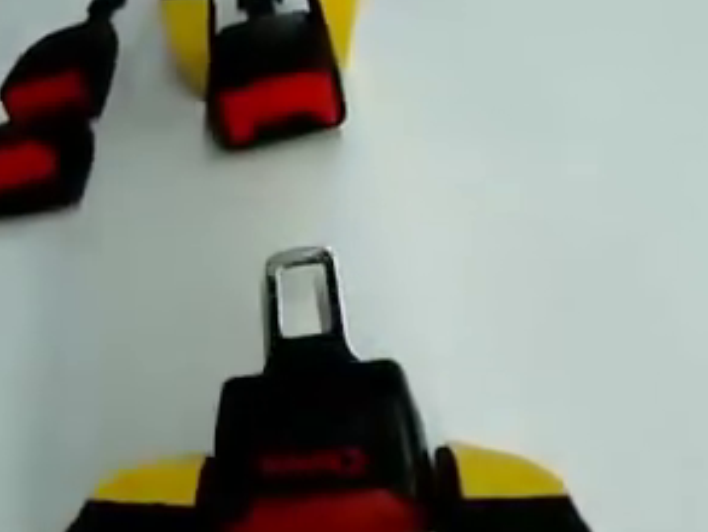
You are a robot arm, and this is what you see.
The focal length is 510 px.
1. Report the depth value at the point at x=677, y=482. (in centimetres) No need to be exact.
12 cm
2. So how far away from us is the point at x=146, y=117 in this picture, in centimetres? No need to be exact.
21 cm
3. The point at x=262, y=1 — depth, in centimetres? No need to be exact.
25 cm
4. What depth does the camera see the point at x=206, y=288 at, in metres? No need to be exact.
0.16 m
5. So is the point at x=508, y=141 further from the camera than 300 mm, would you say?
No
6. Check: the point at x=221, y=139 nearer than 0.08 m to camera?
No
